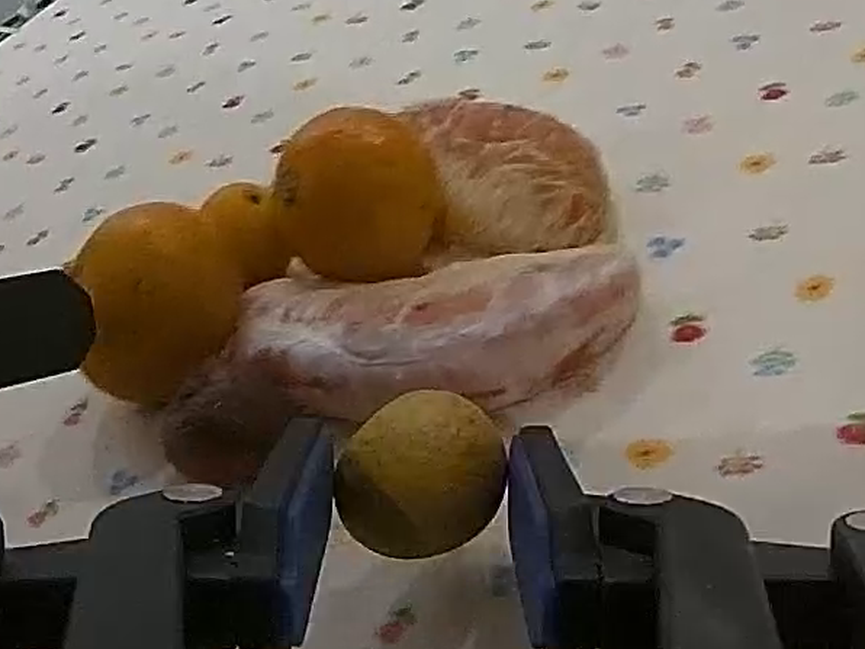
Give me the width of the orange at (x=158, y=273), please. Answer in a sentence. The width of the orange at (x=158, y=273) is 4.0 cm.
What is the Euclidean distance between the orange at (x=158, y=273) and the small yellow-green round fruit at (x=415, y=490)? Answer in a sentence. Measured point to point, the orange at (x=158, y=273) and the small yellow-green round fruit at (x=415, y=490) are 10.8 cm apart.
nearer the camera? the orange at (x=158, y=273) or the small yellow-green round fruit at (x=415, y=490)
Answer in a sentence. Of the orange at (x=158, y=273) and the small yellow-green round fruit at (x=415, y=490), the lower depth value goes to the small yellow-green round fruit.
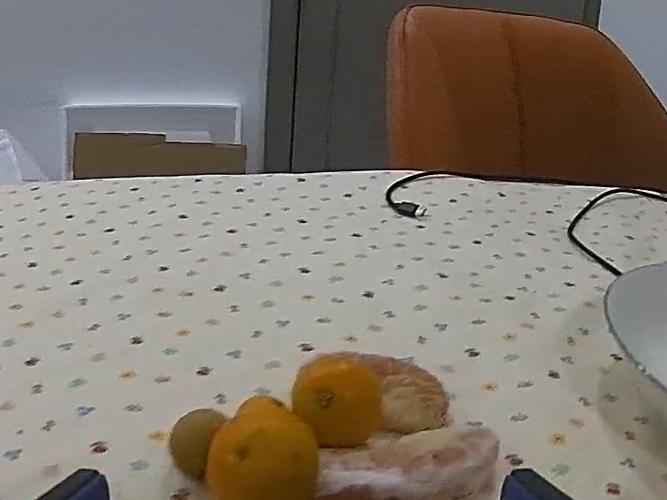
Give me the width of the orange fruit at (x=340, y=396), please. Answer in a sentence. The width of the orange fruit at (x=340, y=396) is 3.7 cm.
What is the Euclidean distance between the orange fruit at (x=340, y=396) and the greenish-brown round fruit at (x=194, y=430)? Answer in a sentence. Measured point to point, the orange fruit at (x=340, y=396) and the greenish-brown round fruit at (x=194, y=430) are 6.0 cm apart.
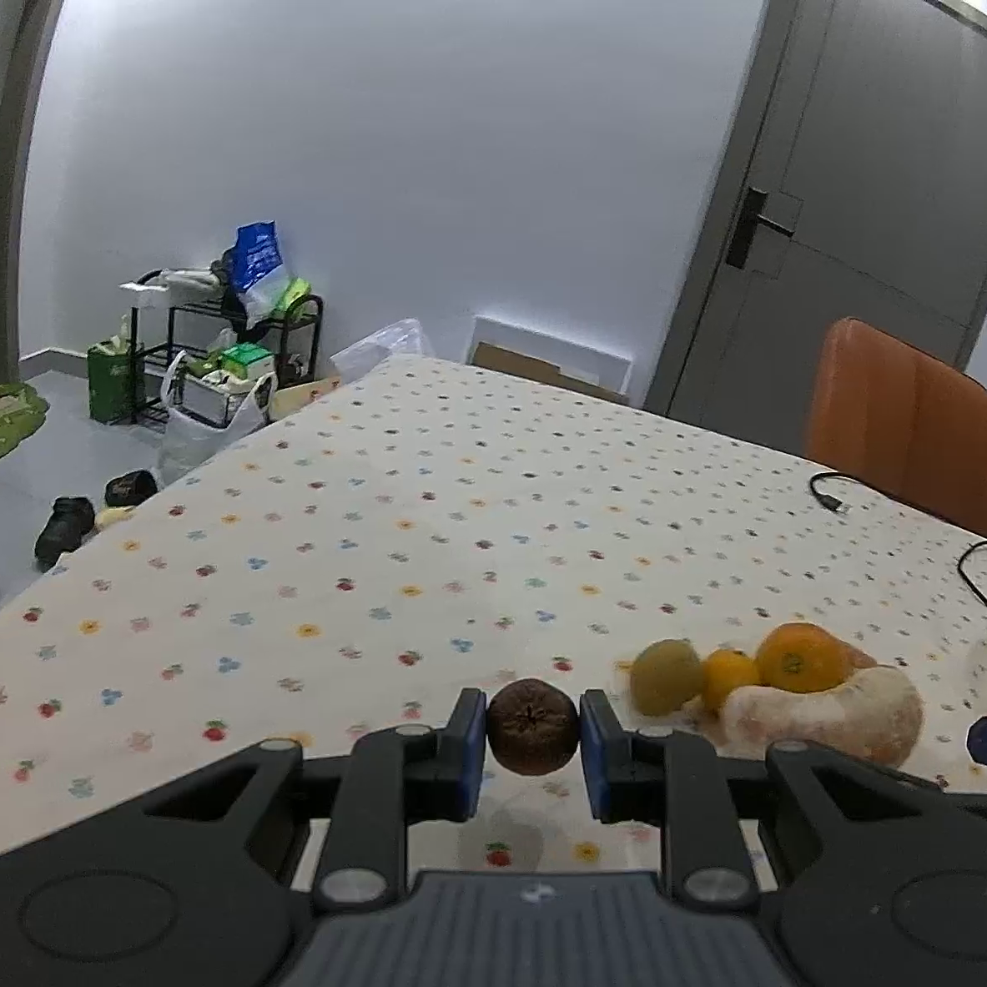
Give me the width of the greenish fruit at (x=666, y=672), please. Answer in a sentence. The width of the greenish fruit at (x=666, y=672) is 2.8 cm.
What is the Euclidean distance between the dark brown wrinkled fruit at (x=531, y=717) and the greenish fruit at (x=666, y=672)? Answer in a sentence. Measured point to point, the dark brown wrinkled fruit at (x=531, y=717) and the greenish fruit at (x=666, y=672) are 8.9 cm apart.
